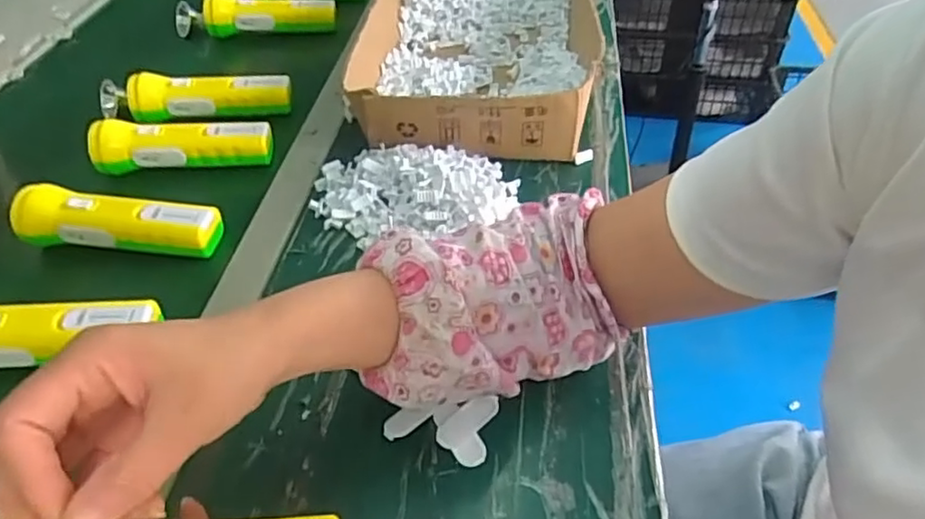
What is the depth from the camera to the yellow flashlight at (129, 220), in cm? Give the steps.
Opposite edges: (9, 212), (223, 228)
Physical size across the line of sight: about 18.6 cm
Size in pixels = sqrt((223 - 9)^2 + (228 - 212)^2) = 215 px
Focal length: about 640 px
Distance from the camera = focal length * physical size / size in pixels = 640 * 18.6 / 215 = 55.4 cm
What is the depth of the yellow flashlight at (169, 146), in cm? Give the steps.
Opposite edges: (87, 146), (273, 146)
Physical size across the line of sight: about 18.5 cm
Size in pixels = 273 - 87 = 186 px
Distance from the camera = focal length * physical size / size in pixels = 640 * 18.5 / 186 = 63.7 cm
